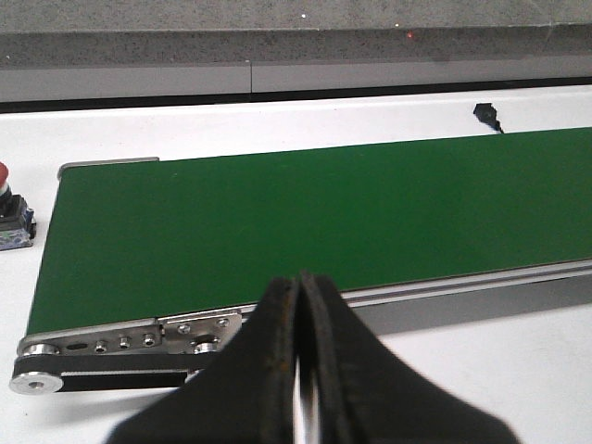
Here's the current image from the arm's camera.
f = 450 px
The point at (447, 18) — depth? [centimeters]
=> Somewhere near 54.9 cm.
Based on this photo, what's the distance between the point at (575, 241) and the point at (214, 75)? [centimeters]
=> Looks like 41.2 cm.
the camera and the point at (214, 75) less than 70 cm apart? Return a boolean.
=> true
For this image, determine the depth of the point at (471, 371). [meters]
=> 0.351 m from the camera.
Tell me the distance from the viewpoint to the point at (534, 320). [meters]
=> It's 0.384 m away.
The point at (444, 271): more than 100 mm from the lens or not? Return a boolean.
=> true
